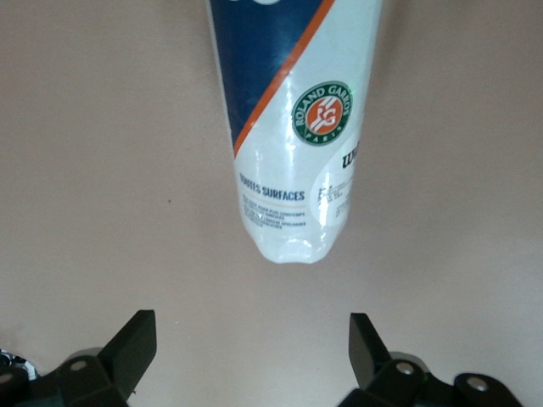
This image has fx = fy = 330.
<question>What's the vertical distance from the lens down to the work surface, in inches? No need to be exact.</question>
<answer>8 in</answer>
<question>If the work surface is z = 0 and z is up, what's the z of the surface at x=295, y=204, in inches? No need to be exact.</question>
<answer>3 in</answer>
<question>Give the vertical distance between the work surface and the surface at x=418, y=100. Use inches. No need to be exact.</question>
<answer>0 in</answer>
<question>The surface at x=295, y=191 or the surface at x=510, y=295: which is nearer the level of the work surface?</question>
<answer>the surface at x=510, y=295</answer>
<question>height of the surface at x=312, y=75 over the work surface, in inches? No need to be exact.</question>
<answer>3 in</answer>
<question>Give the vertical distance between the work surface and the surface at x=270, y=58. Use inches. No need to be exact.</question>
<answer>3 in</answer>
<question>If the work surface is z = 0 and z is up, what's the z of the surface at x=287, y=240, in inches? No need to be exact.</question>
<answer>3 in</answer>
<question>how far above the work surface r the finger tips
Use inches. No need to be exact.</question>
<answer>5 in</answer>
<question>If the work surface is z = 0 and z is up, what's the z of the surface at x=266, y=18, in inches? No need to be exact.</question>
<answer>3 in</answer>
